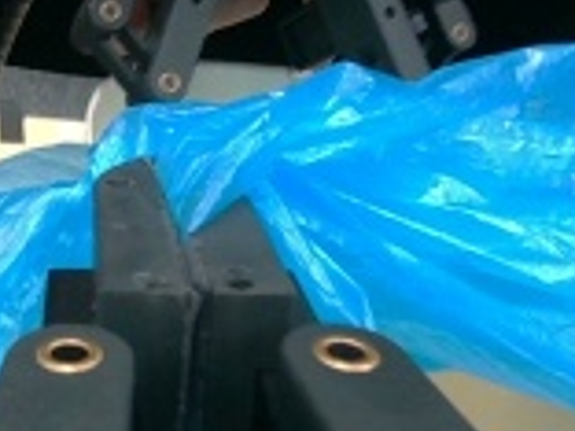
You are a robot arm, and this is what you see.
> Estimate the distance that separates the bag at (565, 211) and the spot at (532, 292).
1.5 centimeters.
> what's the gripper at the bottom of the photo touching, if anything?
shiny blue plastic
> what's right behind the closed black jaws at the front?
the crumpled blue plastic
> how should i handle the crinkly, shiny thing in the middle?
pinch a fold firmly and move it slowly so the thin plastic doesn't tear or slip.
